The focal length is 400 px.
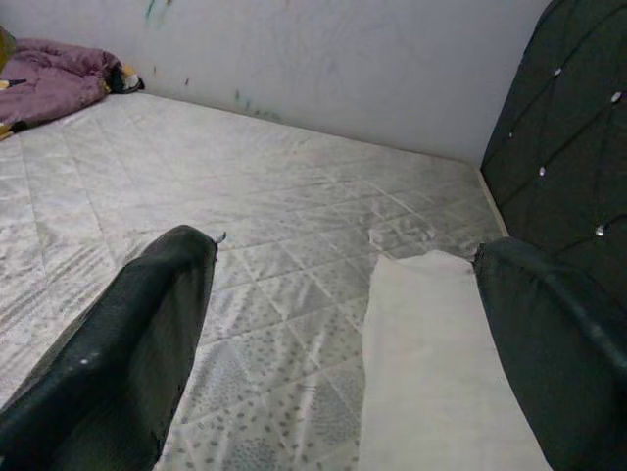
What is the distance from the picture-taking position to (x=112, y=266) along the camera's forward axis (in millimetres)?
645

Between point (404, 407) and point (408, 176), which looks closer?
point (404, 407)

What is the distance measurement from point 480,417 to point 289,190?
67.9 cm

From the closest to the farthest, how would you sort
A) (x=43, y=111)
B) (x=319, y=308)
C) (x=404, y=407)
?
(x=404, y=407), (x=319, y=308), (x=43, y=111)

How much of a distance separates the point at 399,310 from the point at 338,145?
0.794 meters

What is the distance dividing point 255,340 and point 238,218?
1.042 ft

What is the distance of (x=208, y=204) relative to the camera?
84.1 centimetres

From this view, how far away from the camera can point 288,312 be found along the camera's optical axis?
0.620m

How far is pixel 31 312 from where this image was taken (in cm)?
54.6

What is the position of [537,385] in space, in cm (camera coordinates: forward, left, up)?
(7.7, -4.3, -3.0)

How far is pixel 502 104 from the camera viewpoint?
1152mm

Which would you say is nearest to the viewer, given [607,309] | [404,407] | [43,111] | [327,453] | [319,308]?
[607,309]

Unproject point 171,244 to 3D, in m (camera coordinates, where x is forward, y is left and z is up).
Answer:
(0.083, 0.029, -0.003)

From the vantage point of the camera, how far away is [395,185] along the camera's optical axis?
104.5 centimetres

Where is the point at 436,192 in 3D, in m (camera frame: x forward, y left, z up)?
(1.044, -0.322, 0.100)

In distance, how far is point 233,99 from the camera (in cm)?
134.4

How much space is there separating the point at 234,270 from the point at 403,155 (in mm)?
745

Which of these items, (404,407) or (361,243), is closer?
(404,407)

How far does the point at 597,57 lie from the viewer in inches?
28.18

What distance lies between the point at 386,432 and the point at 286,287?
319mm

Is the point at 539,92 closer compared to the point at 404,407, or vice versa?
the point at 404,407

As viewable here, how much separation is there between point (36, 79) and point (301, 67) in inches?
31.84

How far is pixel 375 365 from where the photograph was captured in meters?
0.481
